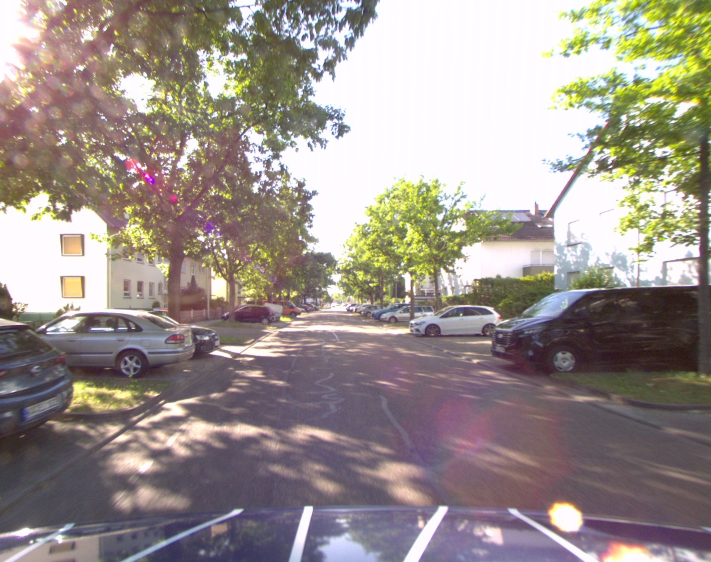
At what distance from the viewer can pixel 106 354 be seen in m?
7.58

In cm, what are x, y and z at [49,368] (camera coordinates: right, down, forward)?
(-352, 100, 412)

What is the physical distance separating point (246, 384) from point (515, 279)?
82.3 feet

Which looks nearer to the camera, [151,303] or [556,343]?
[556,343]

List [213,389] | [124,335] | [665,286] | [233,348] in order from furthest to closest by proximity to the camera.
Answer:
[665,286], [233,348], [124,335], [213,389]

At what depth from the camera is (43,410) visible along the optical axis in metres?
3.74

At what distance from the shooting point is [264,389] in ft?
25.1

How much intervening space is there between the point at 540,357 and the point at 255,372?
21.2 ft

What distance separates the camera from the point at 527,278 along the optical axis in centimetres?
2956

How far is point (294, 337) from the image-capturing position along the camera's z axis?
63.6 ft

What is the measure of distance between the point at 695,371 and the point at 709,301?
267 centimetres

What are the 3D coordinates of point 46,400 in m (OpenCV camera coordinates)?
(-3.37, 1.30, 3.88)

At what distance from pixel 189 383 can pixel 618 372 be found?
10.2 metres

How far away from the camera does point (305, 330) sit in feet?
78.1

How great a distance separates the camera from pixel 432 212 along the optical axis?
21.6 metres

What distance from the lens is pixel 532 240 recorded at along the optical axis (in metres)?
35.3

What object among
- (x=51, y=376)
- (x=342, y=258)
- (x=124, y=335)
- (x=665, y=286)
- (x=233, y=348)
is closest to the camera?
(x=51, y=376)

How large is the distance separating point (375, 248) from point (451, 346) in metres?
12.9

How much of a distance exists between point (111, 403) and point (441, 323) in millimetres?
15967

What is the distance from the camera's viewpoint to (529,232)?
36796 mm

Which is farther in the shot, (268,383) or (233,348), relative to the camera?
(233,348)

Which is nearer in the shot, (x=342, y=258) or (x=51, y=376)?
(x=51, y=376)

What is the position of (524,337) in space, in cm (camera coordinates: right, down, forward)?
(371, 130, 942)
